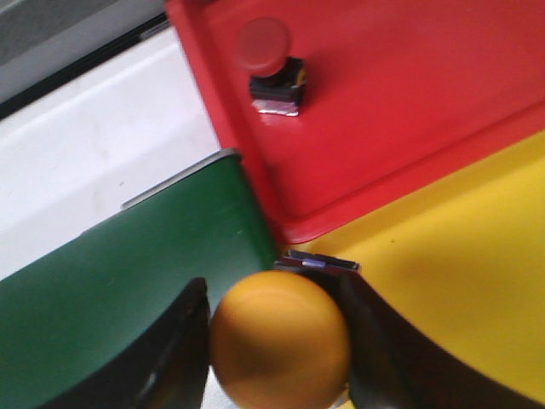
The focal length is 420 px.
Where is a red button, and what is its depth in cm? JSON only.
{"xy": [261, 46], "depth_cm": 26.6}
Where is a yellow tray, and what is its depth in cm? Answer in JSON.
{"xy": [453, 253], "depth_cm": 28.2}
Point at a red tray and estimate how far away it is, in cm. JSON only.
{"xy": [422, 87], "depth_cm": 31.4}
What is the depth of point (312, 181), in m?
0.313
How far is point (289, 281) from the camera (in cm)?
10.2
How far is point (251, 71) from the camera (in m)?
0.266
